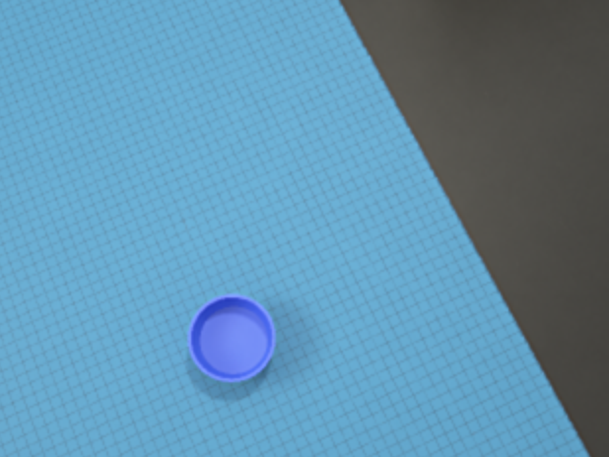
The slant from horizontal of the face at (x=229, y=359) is 1 degree.
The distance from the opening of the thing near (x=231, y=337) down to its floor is 1.8 centimeters.
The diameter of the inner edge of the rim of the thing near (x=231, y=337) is 5.9 centimeters.
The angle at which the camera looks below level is 73 degrees.
